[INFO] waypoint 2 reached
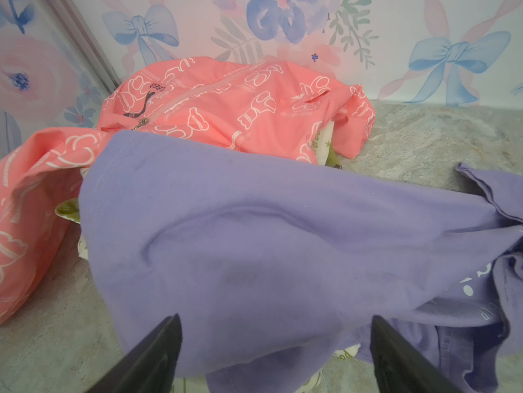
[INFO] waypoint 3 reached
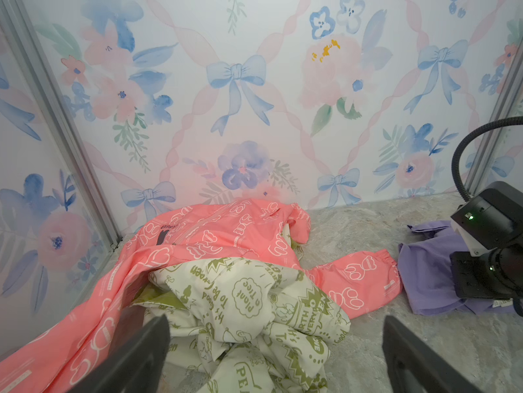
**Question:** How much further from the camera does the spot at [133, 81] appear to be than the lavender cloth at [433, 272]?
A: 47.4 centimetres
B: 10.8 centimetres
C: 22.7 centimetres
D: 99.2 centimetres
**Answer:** B

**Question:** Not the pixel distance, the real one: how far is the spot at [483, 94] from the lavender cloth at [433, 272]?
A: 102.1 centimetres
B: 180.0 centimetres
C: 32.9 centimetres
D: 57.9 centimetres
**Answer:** D

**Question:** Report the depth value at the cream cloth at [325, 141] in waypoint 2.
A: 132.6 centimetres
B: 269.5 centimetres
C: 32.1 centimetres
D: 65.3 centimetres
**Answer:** C

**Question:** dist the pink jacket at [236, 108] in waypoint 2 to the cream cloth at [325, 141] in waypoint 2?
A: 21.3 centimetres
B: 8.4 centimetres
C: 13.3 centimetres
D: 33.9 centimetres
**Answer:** C

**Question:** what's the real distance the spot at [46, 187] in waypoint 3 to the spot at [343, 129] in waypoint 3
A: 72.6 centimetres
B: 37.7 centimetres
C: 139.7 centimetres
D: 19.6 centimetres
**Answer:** A

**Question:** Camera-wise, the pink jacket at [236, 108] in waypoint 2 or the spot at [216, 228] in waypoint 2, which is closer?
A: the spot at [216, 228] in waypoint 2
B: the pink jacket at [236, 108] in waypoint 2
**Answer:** A

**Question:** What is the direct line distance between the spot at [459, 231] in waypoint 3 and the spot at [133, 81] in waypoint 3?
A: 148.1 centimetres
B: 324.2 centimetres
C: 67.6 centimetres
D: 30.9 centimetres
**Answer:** C

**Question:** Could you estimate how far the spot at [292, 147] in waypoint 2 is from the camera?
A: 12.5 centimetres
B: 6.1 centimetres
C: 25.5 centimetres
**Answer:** C

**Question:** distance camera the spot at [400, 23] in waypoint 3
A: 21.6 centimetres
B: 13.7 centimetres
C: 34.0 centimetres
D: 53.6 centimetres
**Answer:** D

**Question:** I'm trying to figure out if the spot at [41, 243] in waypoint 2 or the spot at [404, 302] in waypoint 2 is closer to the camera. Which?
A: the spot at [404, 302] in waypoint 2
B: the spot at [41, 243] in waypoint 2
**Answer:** A

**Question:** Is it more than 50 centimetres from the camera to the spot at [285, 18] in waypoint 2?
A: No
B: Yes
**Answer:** A

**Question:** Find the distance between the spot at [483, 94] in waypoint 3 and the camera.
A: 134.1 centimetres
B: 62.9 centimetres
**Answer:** B

